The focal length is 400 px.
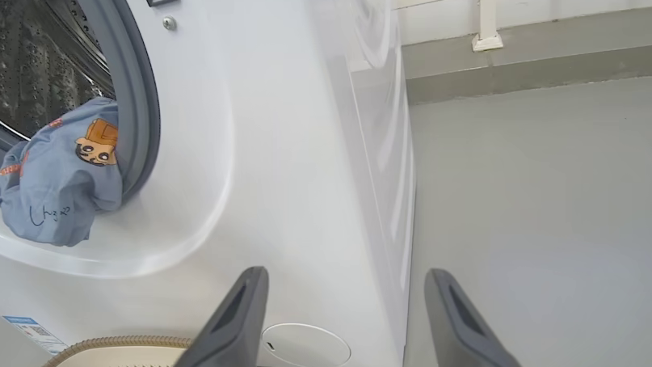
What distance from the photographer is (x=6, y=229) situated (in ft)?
1.471

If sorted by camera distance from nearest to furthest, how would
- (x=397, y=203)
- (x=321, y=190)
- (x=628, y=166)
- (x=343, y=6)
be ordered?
(x=343, y=6) → (x=321, y=190) → (x=397, y=203) → (x=628, y=166)

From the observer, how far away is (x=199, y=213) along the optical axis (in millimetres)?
364

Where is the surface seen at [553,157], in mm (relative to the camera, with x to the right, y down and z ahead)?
(422, -49, 728)

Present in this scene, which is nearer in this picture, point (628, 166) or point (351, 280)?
point (351, 280)

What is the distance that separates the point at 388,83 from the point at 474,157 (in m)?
0.404

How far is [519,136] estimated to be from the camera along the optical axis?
808mm

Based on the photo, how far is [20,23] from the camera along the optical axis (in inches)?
24.29

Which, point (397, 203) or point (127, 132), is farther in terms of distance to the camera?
point (397, 203)

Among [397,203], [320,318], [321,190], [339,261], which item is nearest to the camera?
[321,190]

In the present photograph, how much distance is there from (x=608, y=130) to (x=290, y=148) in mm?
737

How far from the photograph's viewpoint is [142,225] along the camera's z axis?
0.400 m

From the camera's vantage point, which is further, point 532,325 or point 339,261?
point 532,325

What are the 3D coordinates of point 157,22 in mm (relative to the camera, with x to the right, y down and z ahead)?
(-109, -105, 264)

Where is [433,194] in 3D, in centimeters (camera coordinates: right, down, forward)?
(20.0, 2.1, 73.6)

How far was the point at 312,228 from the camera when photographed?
330 mm

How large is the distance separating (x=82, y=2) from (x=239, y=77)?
11.5 cm

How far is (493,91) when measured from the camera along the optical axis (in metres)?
0.949

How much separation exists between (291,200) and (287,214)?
0.017 metres

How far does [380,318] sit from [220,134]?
9.51 inches

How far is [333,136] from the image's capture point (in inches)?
10.64

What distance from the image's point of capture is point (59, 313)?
519mm

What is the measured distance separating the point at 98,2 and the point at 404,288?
0.429 m
